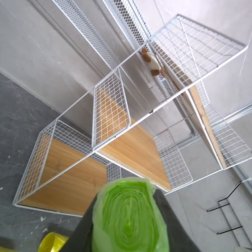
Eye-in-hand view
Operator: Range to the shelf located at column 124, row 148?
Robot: ~311 mm
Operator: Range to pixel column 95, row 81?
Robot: ~529 mm
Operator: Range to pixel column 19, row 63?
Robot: ~454 mm
